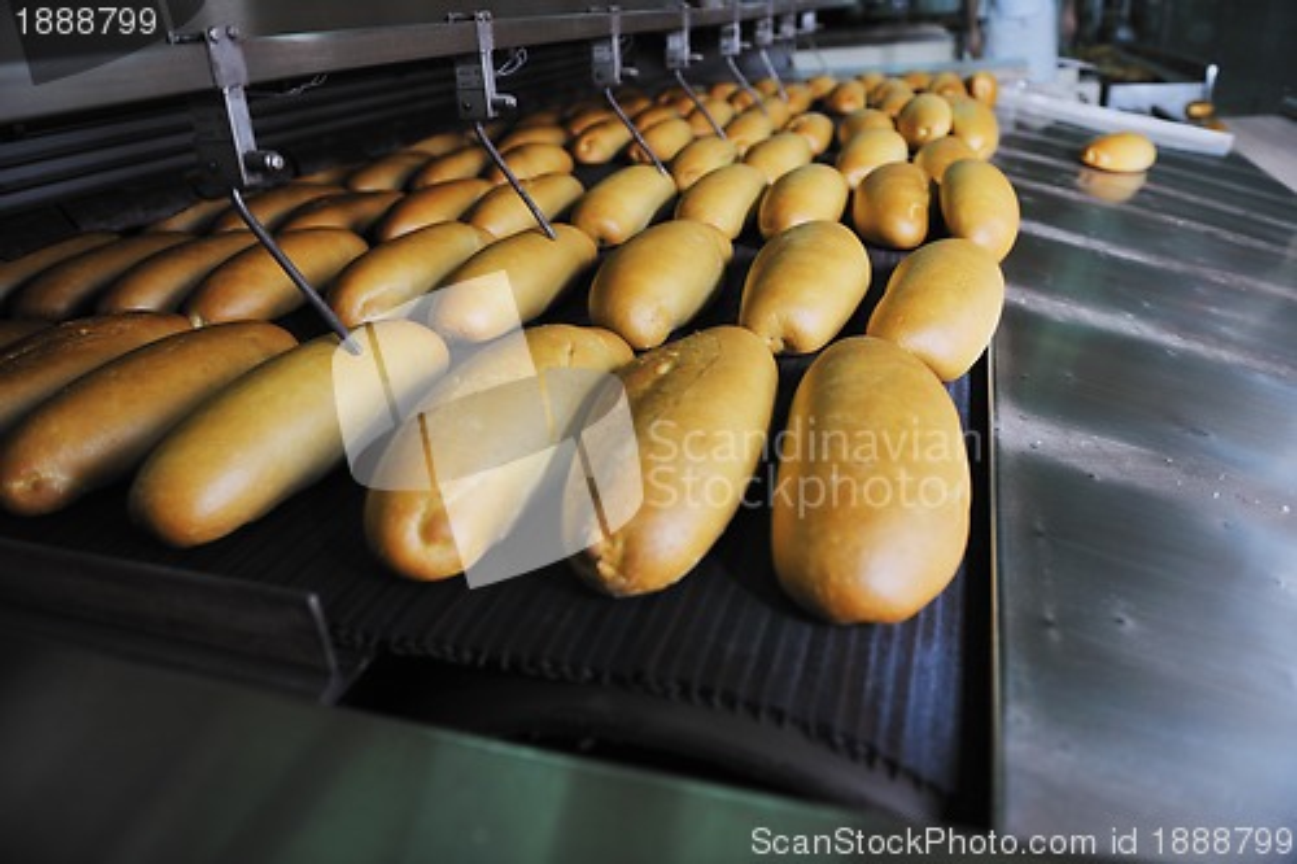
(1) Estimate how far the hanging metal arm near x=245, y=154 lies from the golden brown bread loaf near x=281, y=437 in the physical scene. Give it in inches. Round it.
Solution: 7 inches
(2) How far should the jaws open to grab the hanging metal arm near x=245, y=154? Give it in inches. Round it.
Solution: 2 inches
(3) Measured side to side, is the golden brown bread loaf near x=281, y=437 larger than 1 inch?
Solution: yes
